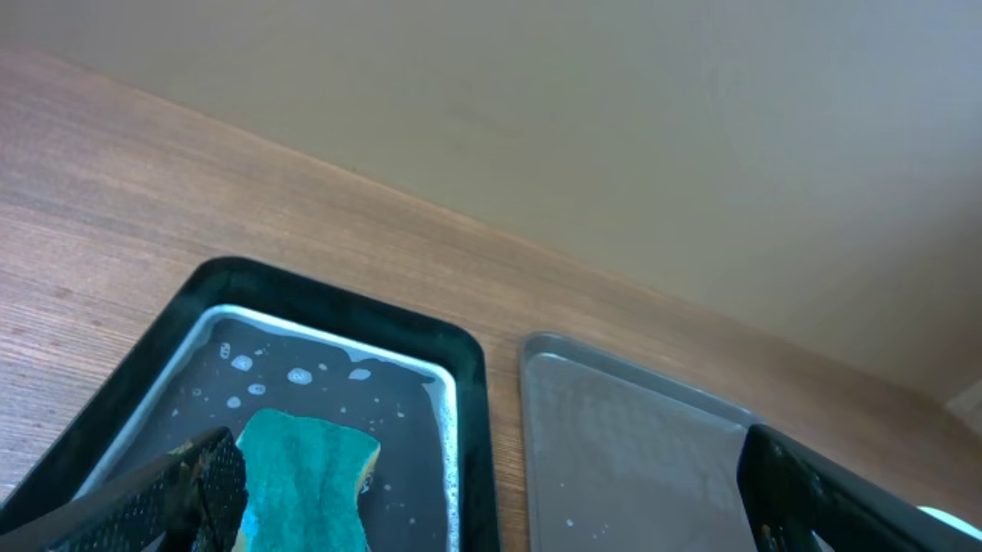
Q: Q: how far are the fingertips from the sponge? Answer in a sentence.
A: It's 17 centimeters.
